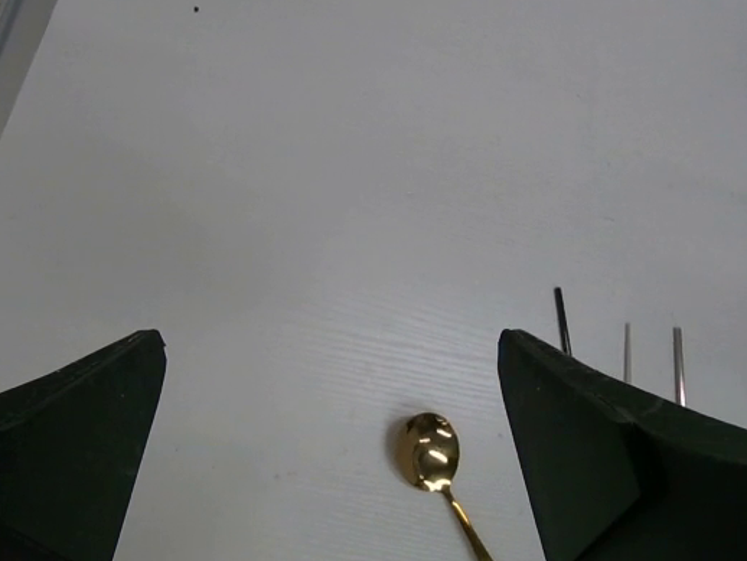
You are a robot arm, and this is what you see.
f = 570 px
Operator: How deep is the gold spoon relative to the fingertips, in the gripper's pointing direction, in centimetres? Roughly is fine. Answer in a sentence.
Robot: Along where the gripper points, the separation between its tips and the gold spoon is 4 cm.
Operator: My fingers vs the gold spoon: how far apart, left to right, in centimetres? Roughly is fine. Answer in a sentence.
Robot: Measured sideways from the fingers, the position of the gold spoon is 5 cm to the right.
